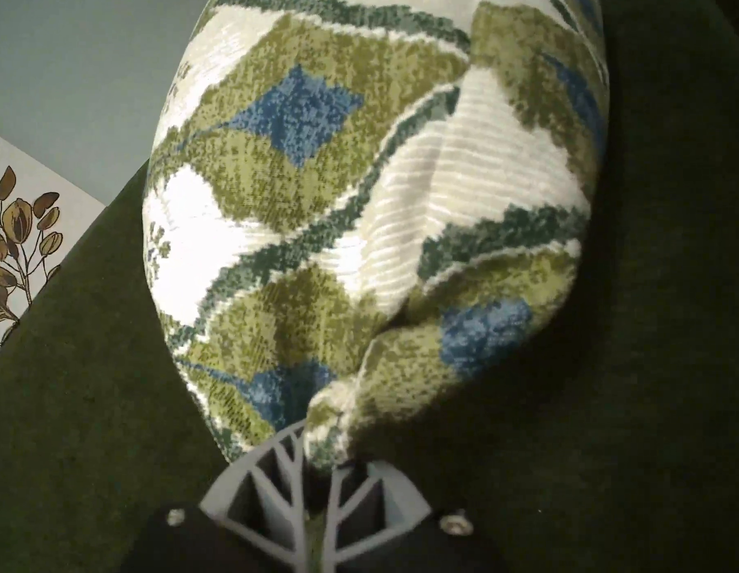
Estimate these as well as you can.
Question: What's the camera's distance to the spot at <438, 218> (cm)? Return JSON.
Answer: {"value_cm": 9.3}

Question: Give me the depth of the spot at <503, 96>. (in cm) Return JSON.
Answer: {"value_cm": 9.5}

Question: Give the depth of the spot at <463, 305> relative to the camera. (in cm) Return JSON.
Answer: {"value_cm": 9.6}

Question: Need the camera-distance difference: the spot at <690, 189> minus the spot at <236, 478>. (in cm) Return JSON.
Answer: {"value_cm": 9.5}

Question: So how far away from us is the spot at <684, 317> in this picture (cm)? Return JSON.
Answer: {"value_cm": 15.3}

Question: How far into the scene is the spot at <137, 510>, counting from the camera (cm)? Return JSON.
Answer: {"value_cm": 43.3}

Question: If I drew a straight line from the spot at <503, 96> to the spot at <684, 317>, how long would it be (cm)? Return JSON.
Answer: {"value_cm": 12.4}

